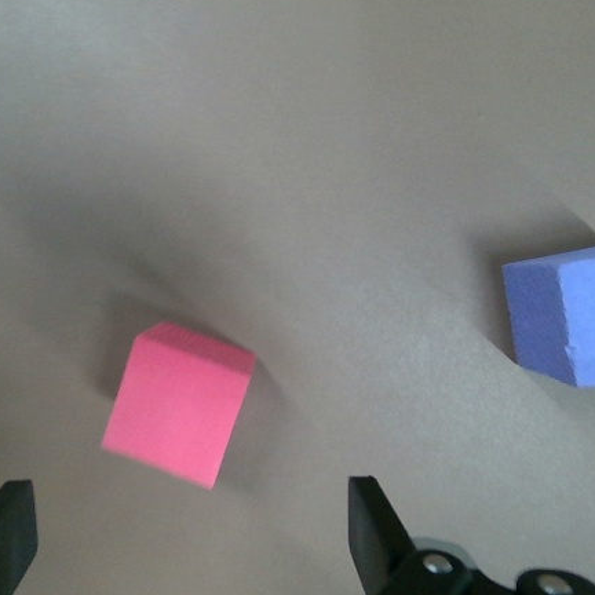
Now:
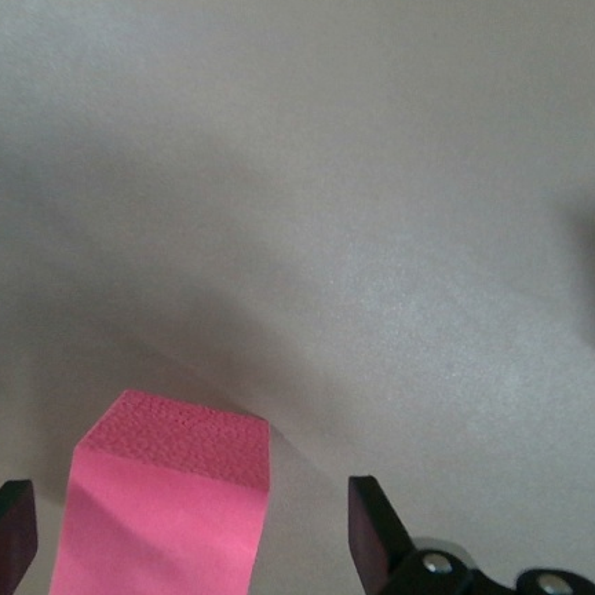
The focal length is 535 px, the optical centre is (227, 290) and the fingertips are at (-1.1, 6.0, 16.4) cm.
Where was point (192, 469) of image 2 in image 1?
[204, 359]
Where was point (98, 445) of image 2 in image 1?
[149, 337]
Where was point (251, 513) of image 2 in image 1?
[237, 386]
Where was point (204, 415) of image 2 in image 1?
[213, 342]
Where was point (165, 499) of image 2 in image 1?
[186, 373]
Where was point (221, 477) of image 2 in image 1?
[221, 365]
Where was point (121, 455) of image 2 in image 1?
[162, 344]
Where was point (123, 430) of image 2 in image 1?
[162, 336]
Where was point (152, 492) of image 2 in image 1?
[178, 368]
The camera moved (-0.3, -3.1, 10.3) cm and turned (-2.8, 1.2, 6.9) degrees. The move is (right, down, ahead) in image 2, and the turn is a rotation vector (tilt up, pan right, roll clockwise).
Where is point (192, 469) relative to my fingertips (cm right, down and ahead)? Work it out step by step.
Same point in image 1: (204, 359)
Lens distortion: small
With the camera's turn undone = (204, 359) rotated by (2.8, -1.2, -6.9) degrees = (200, 336)
Disparity in y = 336 - 469 = -133 px
Pixels from centre = 336 - 290 = 46 px
Depth = (focal length · move down - pixels from centre · move ahead) / disparity = (535 · (-3.1) - 46 · 10.3) / (-133) = (-1658.5 - 473.8) / (-133) = -2132.3 / (-133) = 16.0 cm
Right of the camera = (x - centre x) · depth / focal length = (192 - 227) · 16.0 / 535 = -1.0 cm
Down from the camera = (y - centre y) · depth / focal length = (469 - 290) · 16.0 / 535 = 5.4 cm
Offset = (right, down, depth) - fingertips = (-1.0, 5.4, 16.0) - (-1.1, 6.0, 16.4) = (0.1, -0.6, -0.4) cm
Between the fingers? yes
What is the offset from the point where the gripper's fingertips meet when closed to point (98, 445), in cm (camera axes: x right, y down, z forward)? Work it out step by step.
Same point in image 1: (149, 337)
Lens distortion: small
With the camera's turn undone = (149, 337) rotated by (2.8, -1.2, -6.9) degrees = (142, 321)
Disparity in y = 321 - 445 = -124 px
Pixels from centre = 321 - 290 = 31 px
Depth = (focal length · move down - pixels from centre · move ahead) / disparity = (535 · (-3.1) - 31 · 10.3) / (-124) = (-1658.5 - 319.3) / (-124) = -1977.8 / (-124) = 15.9 cm
Right of the camera = (x - centre x) · depth / focal length = (98 - 227) · 15.9 / 535 = -3.8 cm
Down from the camera = (y - centre y) · depth / focal length = (445 - 290) · 15.9 / 535 = 4.6 cm
Offset = (right, down, depth) - fingertips = (-3.8, 4.6, 15.9) - (-1.1, 6.0, 16.4) = (-2.7, -1.4, -0.5) cm
Between the fingers? maybe
